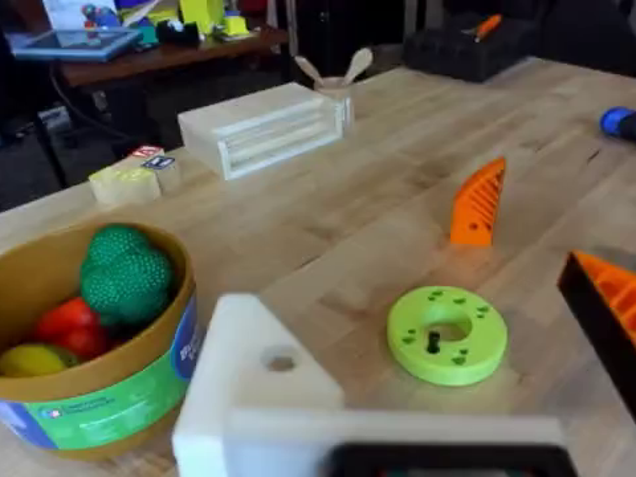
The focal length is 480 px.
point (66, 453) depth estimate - 303 mm
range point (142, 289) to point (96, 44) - 1431 mm
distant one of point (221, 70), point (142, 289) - Point (221, 70)
